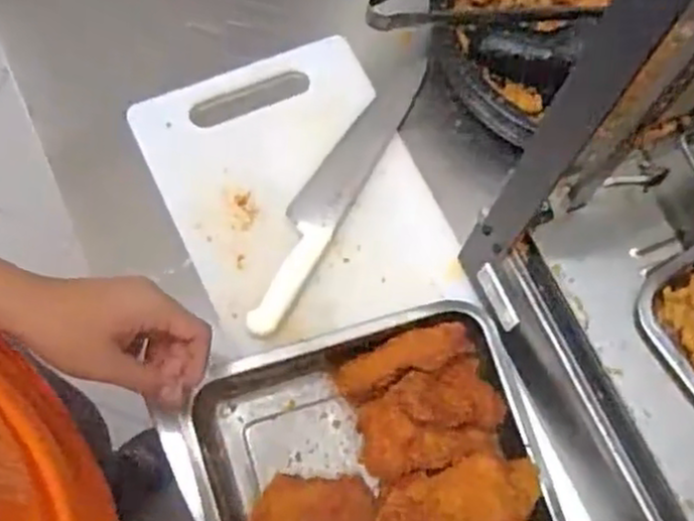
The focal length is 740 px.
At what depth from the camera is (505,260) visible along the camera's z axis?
626 millimetres

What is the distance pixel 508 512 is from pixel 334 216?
335 mm

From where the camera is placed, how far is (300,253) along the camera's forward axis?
73.3 cm

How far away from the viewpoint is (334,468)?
25.83 inches

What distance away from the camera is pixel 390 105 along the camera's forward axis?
802mm

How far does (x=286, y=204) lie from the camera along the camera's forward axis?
0.762m

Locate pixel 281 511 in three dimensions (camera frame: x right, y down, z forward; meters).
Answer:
(-0.056, 0.216, 0.621)

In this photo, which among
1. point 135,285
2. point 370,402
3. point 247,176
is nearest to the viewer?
point 135,285

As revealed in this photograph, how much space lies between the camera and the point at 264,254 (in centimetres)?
72.9

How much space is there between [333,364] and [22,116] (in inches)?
51.44

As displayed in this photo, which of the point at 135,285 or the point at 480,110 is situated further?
the point at 480,110

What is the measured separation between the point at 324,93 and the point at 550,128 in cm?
23.9

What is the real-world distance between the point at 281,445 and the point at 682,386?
341 millimetres

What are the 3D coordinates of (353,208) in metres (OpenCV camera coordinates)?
(0.007, -0.052, 0.759)

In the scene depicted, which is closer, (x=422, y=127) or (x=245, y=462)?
(x=245, y=462)

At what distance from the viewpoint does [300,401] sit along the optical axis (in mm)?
672

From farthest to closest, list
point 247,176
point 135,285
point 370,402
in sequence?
point 247,176 > point 370,402 > point 135,285

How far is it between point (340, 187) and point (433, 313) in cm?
17.4

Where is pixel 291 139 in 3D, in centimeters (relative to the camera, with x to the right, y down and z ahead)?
(-5.7, -12.4, 79.1)

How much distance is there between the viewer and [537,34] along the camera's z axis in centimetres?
76.0

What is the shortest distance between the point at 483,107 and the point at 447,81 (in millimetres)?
47

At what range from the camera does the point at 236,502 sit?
2.062ft
